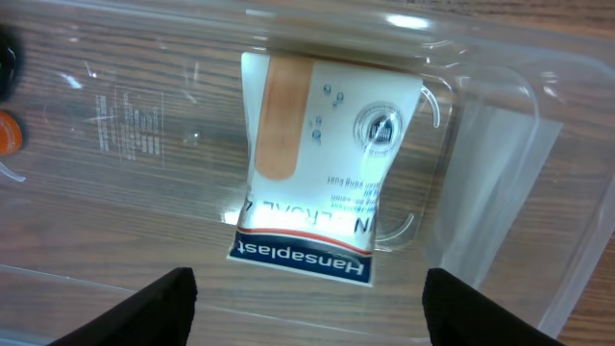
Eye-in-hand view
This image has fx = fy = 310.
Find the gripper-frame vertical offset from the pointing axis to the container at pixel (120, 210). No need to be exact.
You'd move 4 centimetres down.
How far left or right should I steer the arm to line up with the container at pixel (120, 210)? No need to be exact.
Something like 13 centimetres left.
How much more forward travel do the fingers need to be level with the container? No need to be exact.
About 11 centimetres along the axis.
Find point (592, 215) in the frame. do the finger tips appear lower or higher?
The finger tips are lower in the frame.
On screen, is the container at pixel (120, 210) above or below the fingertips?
The container at pixel (120, 210) appears above the fingertips in the shot.
